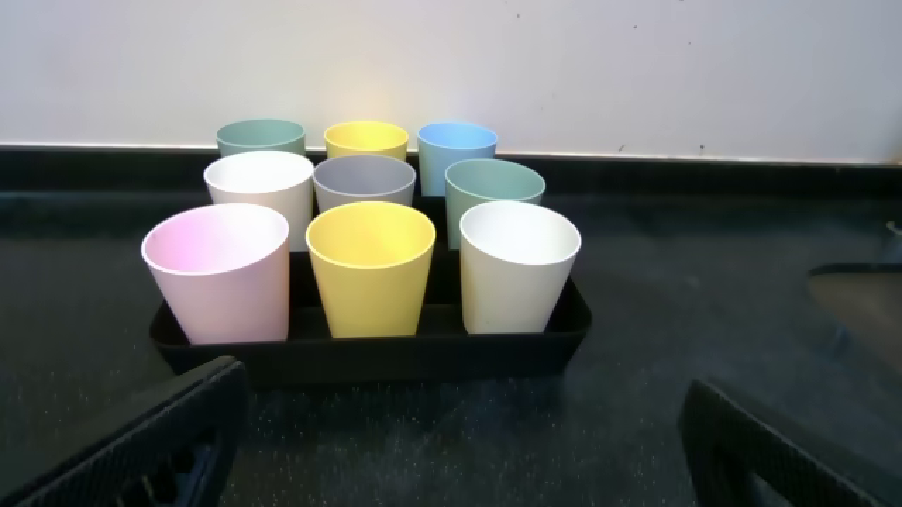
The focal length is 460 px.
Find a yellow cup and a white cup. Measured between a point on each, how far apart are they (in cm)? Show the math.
Yellow cup: pixel (371, 238), depth ≈ 29.9 cm
White cup: pixel (522, 241), depth ≈ 31.0 cm
Offset across the image ≈ 10.0 cm
Depth offset = 31.0 − 29.9 = 1.1 cm
Distance = √(offset across the image² + depth offset²) = √(10.0² + 1.1²) = 10.1 cm
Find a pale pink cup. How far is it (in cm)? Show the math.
Location: (214, 251)
Opposite edges: (213, 205), (219, 343)
Apparent span = √((219 − 213)² + (343 − 205)²) = 138 px
Physical span ≈ 8.3 cm
Distance = focal length × physical span / apparent span = 460 × 8.3 / 138 = 27.7 cm
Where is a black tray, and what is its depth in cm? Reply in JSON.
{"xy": [443, 354], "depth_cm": 26.7}
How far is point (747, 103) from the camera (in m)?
0.507
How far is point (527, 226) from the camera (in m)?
0.306
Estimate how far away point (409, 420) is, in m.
0.260
